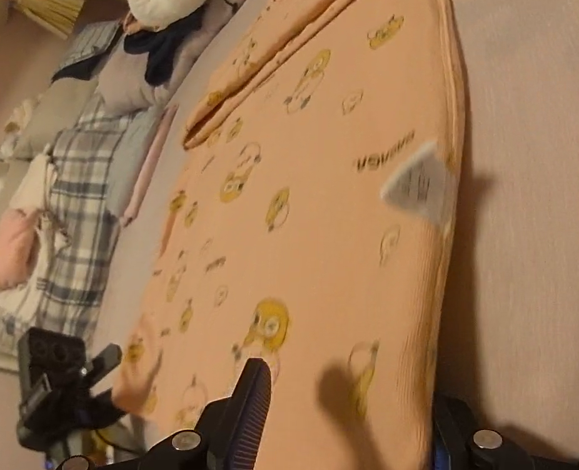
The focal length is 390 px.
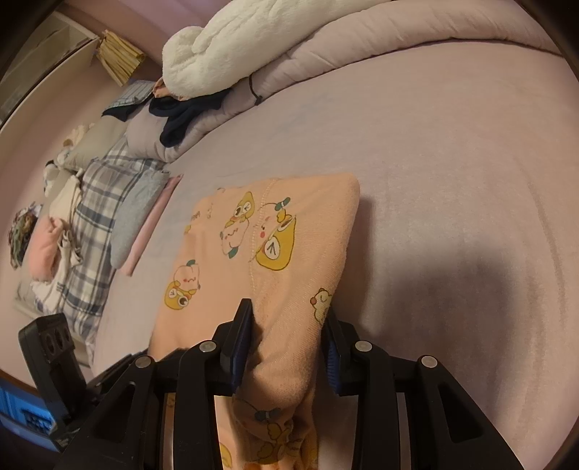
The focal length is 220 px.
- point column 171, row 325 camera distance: 16.0 centimetres
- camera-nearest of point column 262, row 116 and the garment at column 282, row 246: the garment at column 282, row 246
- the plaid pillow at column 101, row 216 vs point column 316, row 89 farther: the plaid pillow at column 101, row 216
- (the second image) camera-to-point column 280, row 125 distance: 26.7 centimetres
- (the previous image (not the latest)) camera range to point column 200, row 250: 27.8 centimetres
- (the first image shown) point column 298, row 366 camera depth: 13.6 centimetres
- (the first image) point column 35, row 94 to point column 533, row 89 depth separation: 122.7 centimetres
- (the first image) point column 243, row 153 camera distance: 27.1 centimetres
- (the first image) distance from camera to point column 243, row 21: 54.6 centimetres
